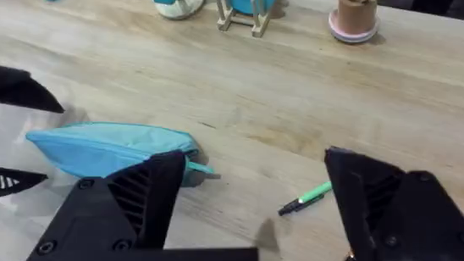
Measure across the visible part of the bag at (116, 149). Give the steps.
Real size: about 22.0 cm
Edges: (40, 149), (197, 149)
Size in the image = 197 - 40 = 157 px
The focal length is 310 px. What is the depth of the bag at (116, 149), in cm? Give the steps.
Distance from the camera = focal length * real size / size in the image = 310 * 22.0 / 157 = 43.4 cm
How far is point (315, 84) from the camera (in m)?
0.492
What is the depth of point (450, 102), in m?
0.448
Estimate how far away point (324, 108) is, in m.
0.470
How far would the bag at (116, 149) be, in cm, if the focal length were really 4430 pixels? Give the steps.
Distance from the camera = focal length * real size / size in the image = 4430 * 22.0 / 157 = 620.8 cm
